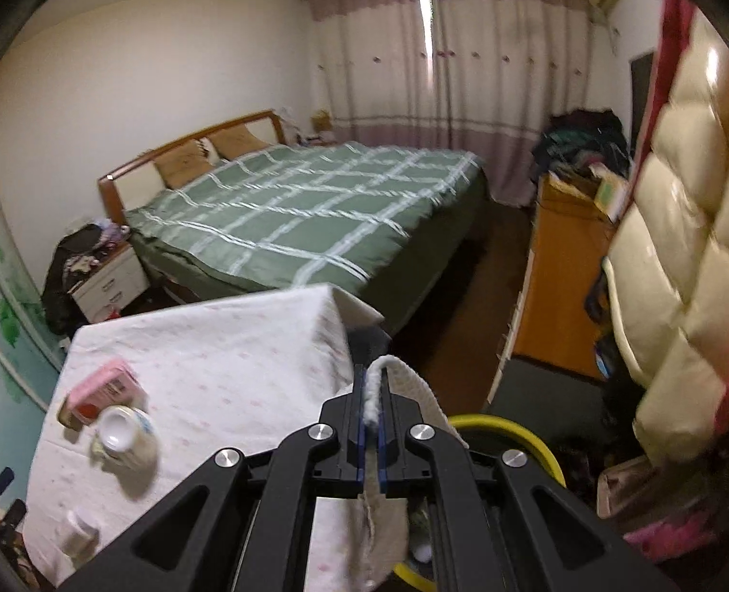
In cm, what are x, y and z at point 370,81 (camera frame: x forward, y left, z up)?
(255.9, -5.5, 230.1)

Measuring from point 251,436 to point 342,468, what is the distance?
28.7 centimetres

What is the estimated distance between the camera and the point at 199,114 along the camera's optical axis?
202.1cm

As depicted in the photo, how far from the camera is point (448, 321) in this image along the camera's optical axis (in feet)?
5.018

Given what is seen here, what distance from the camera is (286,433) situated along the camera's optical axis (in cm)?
30.1

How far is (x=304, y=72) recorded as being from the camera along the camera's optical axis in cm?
275.1

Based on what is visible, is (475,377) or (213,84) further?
(213,84)

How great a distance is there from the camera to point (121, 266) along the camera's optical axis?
156.1 cm

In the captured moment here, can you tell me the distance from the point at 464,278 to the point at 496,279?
0.217m

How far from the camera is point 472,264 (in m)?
1.915

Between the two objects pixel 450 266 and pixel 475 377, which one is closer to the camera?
pixel 475 377

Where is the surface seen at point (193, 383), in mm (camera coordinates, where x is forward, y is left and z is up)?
(365, 249, -126)

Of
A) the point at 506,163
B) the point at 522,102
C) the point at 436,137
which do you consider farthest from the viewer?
the point at 436,137

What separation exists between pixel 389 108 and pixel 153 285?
2.778 metres

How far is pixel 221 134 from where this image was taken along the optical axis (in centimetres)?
219.9

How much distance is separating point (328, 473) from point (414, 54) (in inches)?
127.66

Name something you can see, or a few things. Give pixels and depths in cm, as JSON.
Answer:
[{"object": "white tissue", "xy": [371, 405], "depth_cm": 10.0}, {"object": "wooden desk", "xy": [557, 275], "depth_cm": 75.9}, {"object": "yellow-rimmed bin", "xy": [524, 433], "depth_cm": 30.9}]

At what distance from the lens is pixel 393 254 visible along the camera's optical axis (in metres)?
0.969
